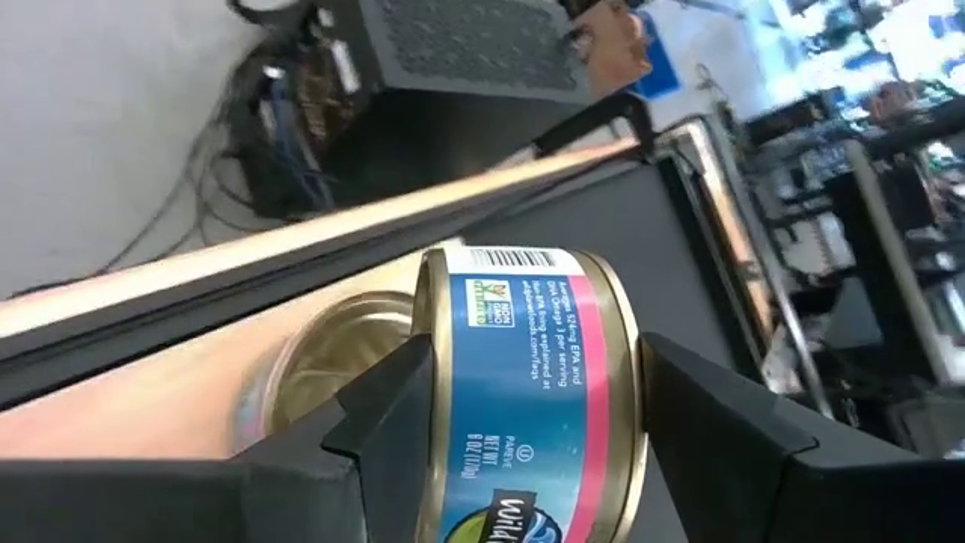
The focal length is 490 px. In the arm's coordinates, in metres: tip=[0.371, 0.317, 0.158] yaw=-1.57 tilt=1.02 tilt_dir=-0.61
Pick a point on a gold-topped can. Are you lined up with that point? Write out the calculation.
Gold-topped can: at (326, 362)
Spot straight below the gripper: (532, 360)
Offset right in the picture ≈ -0.014 m
Offset up in the picture ≈ 0.011 m
Picture right, in the arm's axes = (cos(yaw), sin(yaw)) = (cos(-1.57), sin(-1.57)) = (0.001, -1.000)
Picture up, in the arm's axes = (-sin(yaw), cos(yaw)) = (1.000, 0.001)
Move = offset right × picture right + offset up × picture up = -0.014 × (0.001, -1.000) + 0.011 × (1.000, 0.001) = (0.011, 0.014) m
Goal = tip + move = (0.371, 0.317) + (0.011, 0.014) = (0.382, 0.331) m
Length of the move = √(0.011² + 0.014²) = 0.018 m
Lined up (within 0.02 m)? 0.018 < 0.02, so yes
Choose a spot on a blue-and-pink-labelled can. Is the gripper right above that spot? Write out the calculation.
Blue-and-pink-labelled can: at (526, 394)
Spot straight below the gripper: (532, 360)
Offset right in the picture ≈ -0.011 m
Offset up in the picture ≈ -0.010 m
Picture right, in the arm's axes = (cos(yaw), sin(yaw)) = (cos(-1.57), sin(-1.57)) = (0.001, -1.000)
Picture up, in the arm's axes = (-sin(yaw), cos(yaw)) = (1.000, 0.001)
Move = offset right × picture right + offset up × picture up = -0.011 × (0.001, -1.000) + (-0.010) × (1.000, 0.001) = (-0.010, 0.011) m
Goal = tip + move = (0.371, 0.317) + (-0.010, 0.011) = (0.361, 0.328) m
Length of the move = √((-0.010)² + 0.011²) = 0.015 m
Lined up (within 0.02 m)? 0.015 < 0.02, so yes
